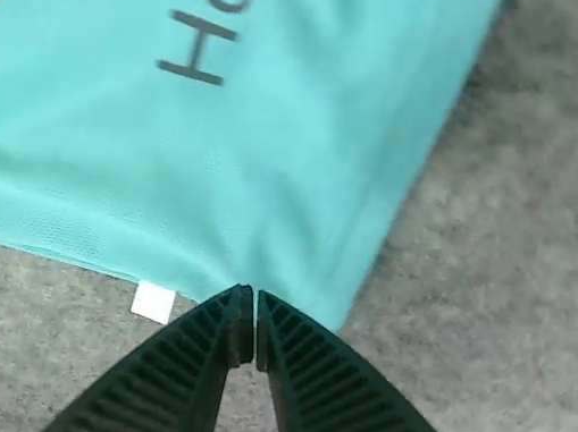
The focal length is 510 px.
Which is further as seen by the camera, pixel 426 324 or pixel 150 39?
pixel 426 324

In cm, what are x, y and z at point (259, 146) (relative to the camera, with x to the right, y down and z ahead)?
(-0.9, -2.2, 15.9)

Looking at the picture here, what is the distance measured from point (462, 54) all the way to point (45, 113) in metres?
0.12

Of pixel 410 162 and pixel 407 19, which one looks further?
pixel 410 162

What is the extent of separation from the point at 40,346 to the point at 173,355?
0.15 meters

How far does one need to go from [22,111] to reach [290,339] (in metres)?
0.11

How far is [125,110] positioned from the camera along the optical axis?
0.16 meters

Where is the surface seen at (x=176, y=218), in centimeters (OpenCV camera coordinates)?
(-3.8, 0.1, 17.1)

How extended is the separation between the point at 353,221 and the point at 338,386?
8.2cm

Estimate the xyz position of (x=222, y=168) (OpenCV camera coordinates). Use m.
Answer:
(-0.021, -0.015, 0.163)

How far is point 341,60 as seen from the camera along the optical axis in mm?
146

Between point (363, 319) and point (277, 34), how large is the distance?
11.3 cm

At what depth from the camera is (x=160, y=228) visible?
172mm

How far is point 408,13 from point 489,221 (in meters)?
0.08

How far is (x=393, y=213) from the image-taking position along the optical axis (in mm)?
170

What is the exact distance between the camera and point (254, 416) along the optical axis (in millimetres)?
233

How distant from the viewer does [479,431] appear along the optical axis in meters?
0.23

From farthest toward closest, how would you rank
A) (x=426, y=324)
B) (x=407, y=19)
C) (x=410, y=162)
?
(x=426, y=324)
(x=410, y=162)
(x=407, y=19)

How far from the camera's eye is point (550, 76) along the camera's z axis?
0.488 feet

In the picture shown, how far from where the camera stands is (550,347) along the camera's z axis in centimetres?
20.0

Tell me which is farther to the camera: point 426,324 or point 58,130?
point 426,324

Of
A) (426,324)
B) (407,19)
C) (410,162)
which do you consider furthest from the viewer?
(426,324)

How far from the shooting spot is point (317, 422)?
0.09 meters
